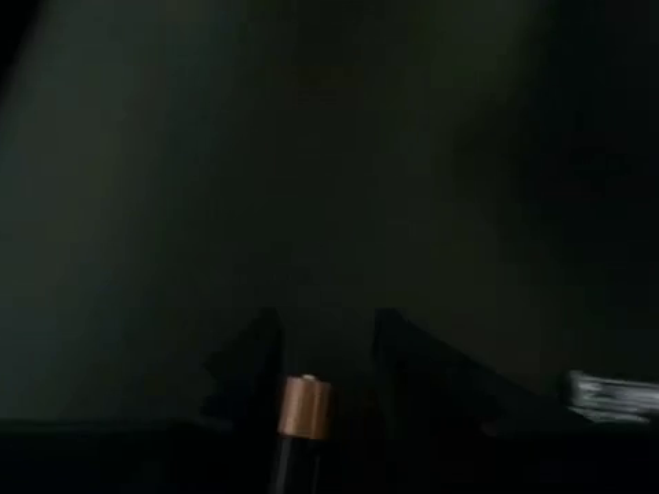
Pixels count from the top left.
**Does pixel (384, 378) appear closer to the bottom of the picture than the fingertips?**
yes

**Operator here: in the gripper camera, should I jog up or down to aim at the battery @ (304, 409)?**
down

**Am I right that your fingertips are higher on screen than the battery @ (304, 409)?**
yes

